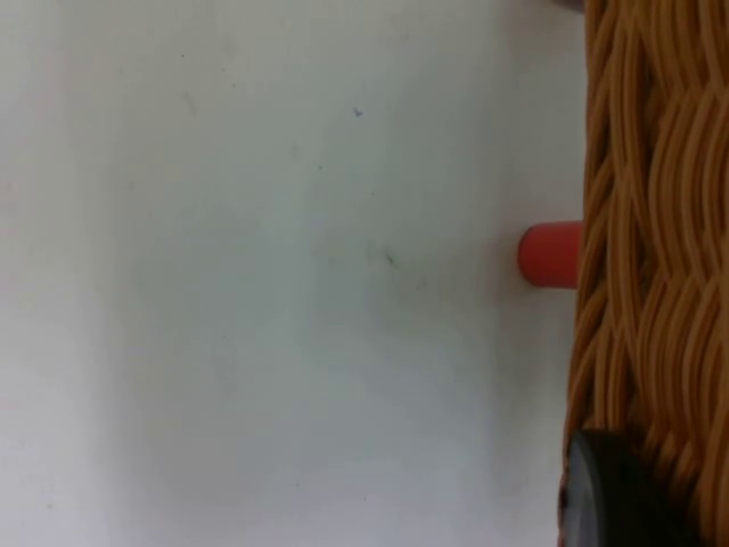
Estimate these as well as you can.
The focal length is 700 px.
Point (x=48, y=374) lies at roughly 9 in from the camera.
Point (x=340, y=509) has a depth from the camera of 11 in.
Point (x=289, y=92) lies at a distance from point (x=67, y=399) of about 5 in.
Measured in 3D, the distance from point (x=17, y=52) to point (x=201, y=415) is 5 in.
